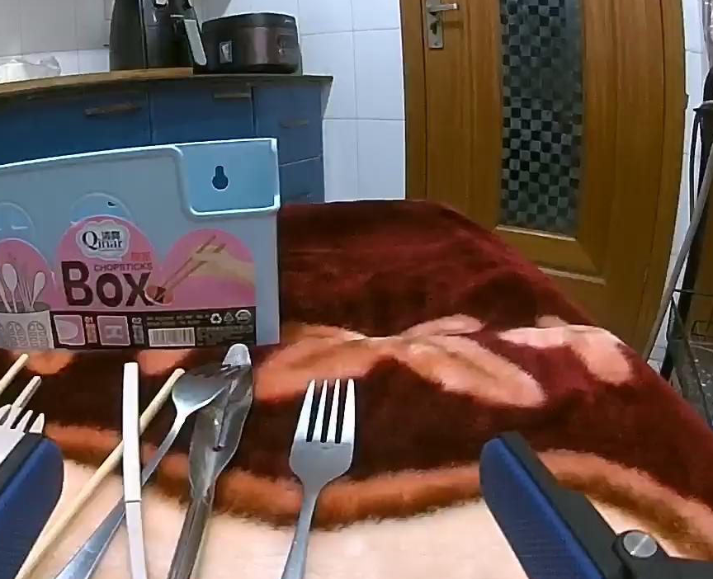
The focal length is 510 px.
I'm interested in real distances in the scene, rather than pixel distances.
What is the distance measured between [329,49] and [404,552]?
165.1 cm

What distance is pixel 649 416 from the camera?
0.20 meters

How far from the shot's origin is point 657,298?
1360mm

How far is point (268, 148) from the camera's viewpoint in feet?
0.96

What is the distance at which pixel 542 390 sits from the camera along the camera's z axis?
227mm

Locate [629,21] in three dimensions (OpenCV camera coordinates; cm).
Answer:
(80.7, -73.8, 113.8)

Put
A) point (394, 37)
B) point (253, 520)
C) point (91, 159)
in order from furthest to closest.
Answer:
point (394, 37)
point (91, 159)
point (253, 520)

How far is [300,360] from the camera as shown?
0.25m

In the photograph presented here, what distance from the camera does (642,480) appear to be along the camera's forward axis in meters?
0.17

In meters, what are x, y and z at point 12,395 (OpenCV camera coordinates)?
(-0.166, 0.053, 0.202)

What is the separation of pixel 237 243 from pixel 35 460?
183mm

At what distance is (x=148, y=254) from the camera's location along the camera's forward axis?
0.25 metres

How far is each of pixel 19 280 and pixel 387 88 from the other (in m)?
1.45

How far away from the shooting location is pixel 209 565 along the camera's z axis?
0.438 feet

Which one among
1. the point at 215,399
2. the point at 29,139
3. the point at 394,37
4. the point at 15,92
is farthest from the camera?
the point at 394,37

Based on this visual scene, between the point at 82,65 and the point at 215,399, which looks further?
the point at 82,65

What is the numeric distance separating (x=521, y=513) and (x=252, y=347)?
200mm

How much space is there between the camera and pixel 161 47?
1152 mm

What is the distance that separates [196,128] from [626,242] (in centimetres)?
123.5

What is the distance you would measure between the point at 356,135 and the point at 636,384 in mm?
1502

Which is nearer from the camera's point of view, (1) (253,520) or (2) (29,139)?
(1) (253,520)

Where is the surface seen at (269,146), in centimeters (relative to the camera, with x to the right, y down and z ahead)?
(-5.0, -8.6, 29.1)

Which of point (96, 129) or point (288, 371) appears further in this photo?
point (96, 129)
